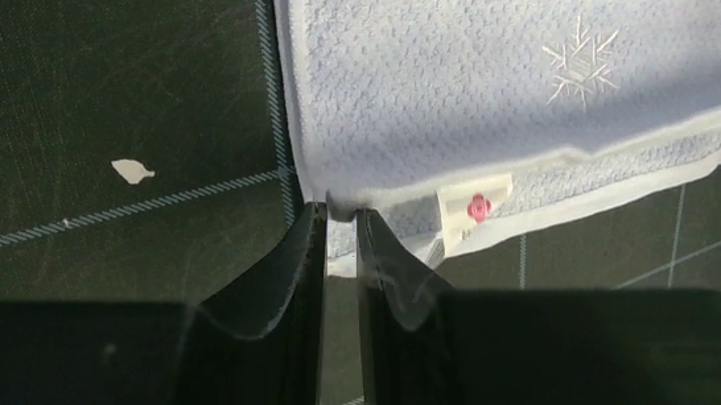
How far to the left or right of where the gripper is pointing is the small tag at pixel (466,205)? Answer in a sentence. To line the gripper up with the small tag at pixel (466,205), it needs to move 4.6 centimetres to the right.
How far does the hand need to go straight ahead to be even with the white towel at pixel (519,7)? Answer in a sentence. Along the gripper's pointing direction, the white towel at pixel (519,7) lies ahead of the fingertips by 8.5 centimetres.
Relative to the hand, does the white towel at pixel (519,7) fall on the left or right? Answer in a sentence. Aligning the TCP with the white towel at pixel (519,7) requires a shift to the right.
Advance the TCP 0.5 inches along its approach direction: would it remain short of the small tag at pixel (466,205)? yep
